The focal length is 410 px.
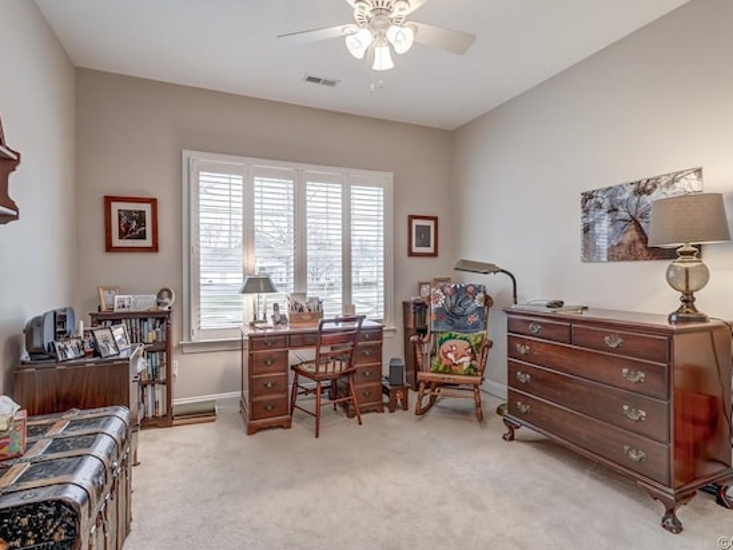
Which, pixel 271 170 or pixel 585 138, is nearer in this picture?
pixel 585 138

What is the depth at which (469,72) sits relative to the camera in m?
3.43

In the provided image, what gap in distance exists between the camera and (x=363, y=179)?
443 cm

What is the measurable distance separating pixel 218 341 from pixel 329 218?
1.63 metres

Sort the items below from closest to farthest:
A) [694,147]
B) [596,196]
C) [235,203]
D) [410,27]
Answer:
[410,27] → [694,147] → [596,196] → [235,203]

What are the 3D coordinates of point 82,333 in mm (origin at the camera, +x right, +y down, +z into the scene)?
(-1689, 345, 2460)

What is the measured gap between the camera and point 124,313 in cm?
322

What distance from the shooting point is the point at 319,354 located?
333cm

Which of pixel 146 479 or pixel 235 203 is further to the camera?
pixel 235 203

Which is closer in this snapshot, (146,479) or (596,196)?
(146,479)

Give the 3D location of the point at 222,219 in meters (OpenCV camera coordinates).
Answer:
(-1.35, -0.52, 3.86)

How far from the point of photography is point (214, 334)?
151 inches

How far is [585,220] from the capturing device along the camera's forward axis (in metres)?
3.22

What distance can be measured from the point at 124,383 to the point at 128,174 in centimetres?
211

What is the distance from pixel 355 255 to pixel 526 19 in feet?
8.41

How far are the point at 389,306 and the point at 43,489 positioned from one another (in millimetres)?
3512

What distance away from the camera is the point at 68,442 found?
1655 millimetres

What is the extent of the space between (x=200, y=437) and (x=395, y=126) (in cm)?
364

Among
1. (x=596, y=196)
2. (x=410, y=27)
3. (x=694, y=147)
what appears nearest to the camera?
(x=410, y=27)

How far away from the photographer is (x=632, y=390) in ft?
7.26

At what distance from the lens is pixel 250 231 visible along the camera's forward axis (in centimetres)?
394

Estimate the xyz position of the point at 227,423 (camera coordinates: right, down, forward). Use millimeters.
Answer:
(-1164, 1250, 3454)

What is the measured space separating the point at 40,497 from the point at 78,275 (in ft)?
8.67
